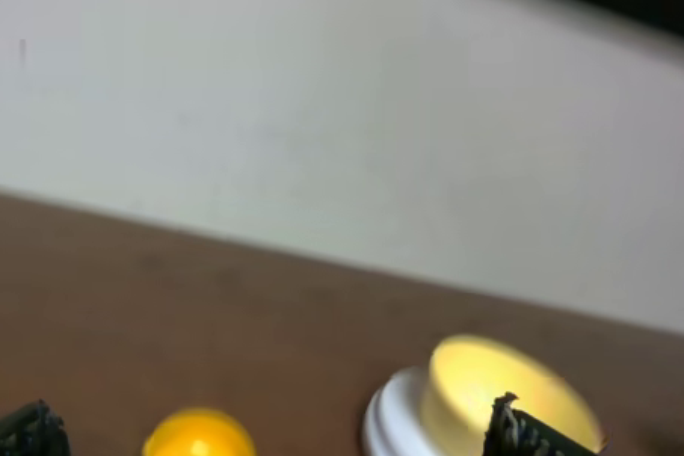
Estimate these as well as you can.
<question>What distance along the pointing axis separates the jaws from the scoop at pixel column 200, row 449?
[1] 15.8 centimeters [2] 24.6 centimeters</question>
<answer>1</answer>
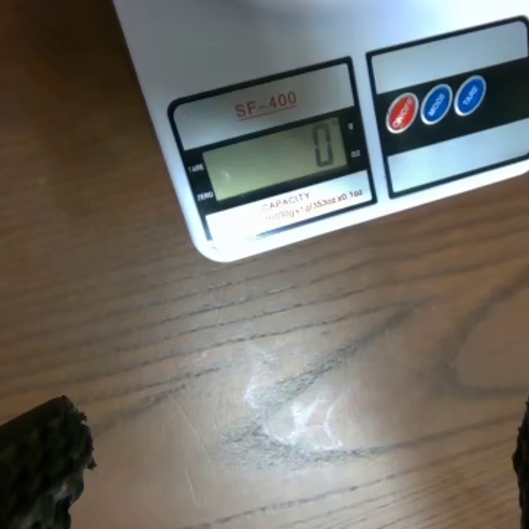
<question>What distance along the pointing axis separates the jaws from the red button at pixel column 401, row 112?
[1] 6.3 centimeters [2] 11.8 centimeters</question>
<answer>2</answer>
